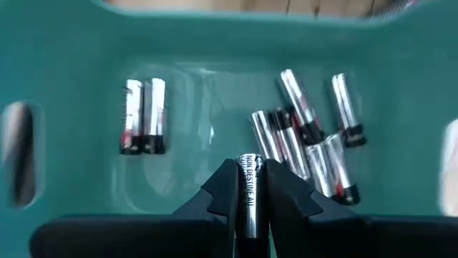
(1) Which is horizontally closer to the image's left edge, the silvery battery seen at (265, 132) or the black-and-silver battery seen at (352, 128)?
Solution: The silvery battery.
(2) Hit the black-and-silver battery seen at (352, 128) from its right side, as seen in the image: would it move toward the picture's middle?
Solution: Yes.
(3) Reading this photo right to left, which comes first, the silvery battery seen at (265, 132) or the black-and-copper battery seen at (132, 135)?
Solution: The silvery battery.
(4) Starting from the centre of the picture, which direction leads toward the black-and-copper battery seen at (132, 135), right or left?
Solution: Left.
